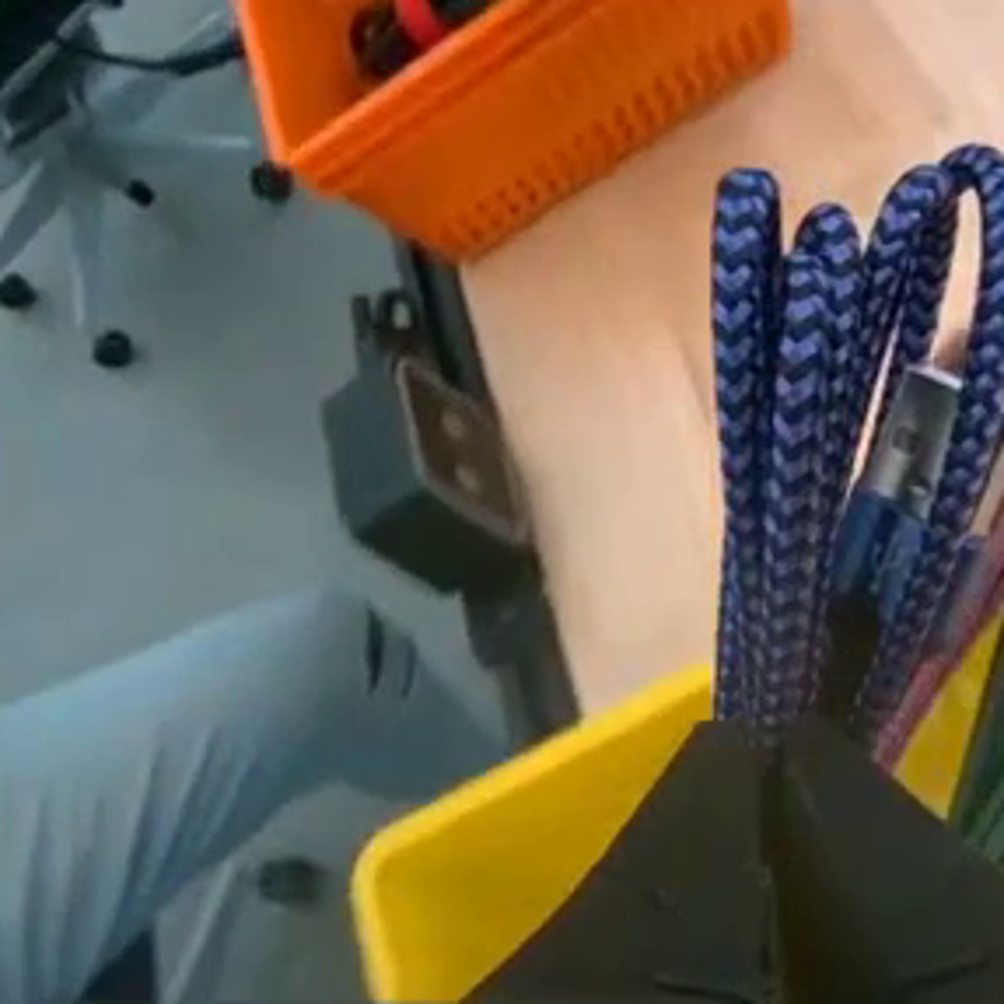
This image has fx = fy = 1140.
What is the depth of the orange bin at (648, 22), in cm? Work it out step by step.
True size ≈ 13.2 cm
Opposite edges: (260, 97), (715, 97)
Size in pixels = 715 − 260 = 455 px
Distance from the camera = focal length × true size / size in pixels = 1140 × 13.2 / 455 = 33.1 cm
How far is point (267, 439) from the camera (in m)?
1.69
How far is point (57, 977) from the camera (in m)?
0.65
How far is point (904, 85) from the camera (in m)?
0.31
